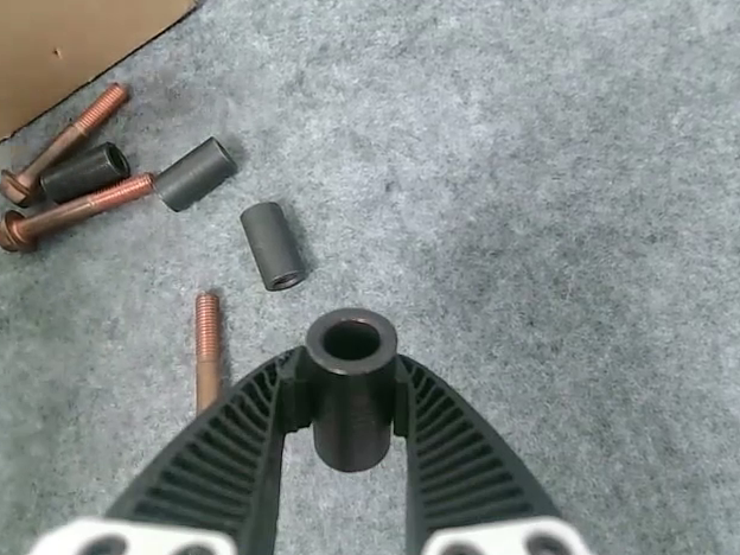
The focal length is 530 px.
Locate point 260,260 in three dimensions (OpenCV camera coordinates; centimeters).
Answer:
(-4.5, -0.7, 22.1)

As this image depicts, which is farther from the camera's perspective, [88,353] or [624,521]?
[88,353]

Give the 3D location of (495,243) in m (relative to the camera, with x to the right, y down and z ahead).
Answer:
(0.052, -0.014, 0.219)

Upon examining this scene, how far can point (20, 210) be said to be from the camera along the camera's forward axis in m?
0.266

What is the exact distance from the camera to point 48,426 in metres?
0.237

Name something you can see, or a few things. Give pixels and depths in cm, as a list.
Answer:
- sleeve (350,409): 11.6 cm

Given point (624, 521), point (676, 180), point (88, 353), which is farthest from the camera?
point (88, 353)

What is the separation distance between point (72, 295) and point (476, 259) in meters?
0.183

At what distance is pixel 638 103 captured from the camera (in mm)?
221

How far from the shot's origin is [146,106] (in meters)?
0.268

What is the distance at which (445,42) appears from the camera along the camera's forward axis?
244 millimetres

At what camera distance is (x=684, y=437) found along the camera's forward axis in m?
0.189

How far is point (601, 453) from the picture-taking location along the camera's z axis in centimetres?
19.3

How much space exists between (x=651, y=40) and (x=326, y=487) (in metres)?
0.229

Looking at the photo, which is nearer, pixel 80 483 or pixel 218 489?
pixel 218 489

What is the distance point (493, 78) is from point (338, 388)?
177 millimetres

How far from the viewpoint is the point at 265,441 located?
9.9cm

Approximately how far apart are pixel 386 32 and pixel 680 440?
211mm
